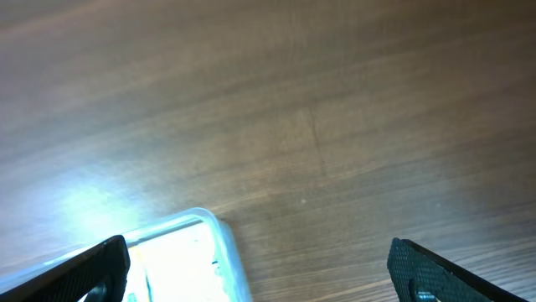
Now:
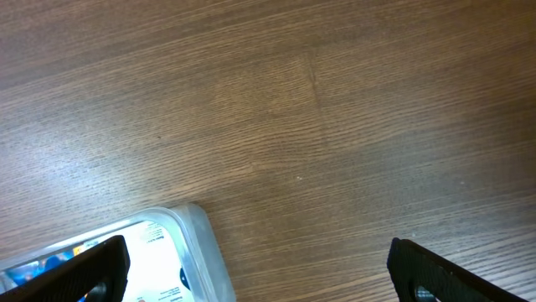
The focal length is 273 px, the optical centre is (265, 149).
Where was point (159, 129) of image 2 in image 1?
[197, 163]
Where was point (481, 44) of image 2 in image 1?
[442, 98]
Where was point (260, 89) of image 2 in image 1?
[273, 133]
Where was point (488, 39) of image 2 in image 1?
[447, 95]
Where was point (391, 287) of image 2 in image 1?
[387, 293]
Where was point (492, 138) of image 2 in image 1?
[459, 169]
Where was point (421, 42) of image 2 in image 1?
[395, 97]
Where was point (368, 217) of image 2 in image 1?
[361, 233]
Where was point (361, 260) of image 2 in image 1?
[357, 270]
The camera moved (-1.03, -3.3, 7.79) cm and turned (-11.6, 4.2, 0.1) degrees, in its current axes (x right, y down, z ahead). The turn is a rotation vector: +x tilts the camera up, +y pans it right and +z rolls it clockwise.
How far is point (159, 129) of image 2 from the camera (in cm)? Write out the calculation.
In image 1: (197, 163)
Lens distortion: small
Corrected for the turn = (197, 163) rotated by (11.6, -4.2, -0.1) degrees = (174, 107)
Disparity in y = 107 − 129 = -22 px
Pixels from centre = 107 − 149 = -42 px
Depth = (focal length × move down − pixels from centre × move ahead) ÷ disparity = (273 × (-3.3) − (-42) × 7.79) ÷ (-22) = (-900.9 − (-327.18)) ÷ (-22) = -573.72 ÷ (-22) = 26.1 cm
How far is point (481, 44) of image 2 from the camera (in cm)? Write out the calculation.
In image 1: (442, 98)
Lens distortion: small
Corrected for the turn = (442, 98) rotated by (11.6, -4.2, -0.1) degrees = (424, 41)
Disparity in x = 424 − 481 = -57 px
Pixels from centre = 424 − 265 = 159 px
Depth = (focal length × move right − pixels from centre × move ahead) ÷ disparity = (273 × (-1.03) − 159 × 7.79) ÷ (-57) = (-281.19 − 1238.61) ÷ (-57) = -1519.8 ÷ (-57) = 26.7 cm
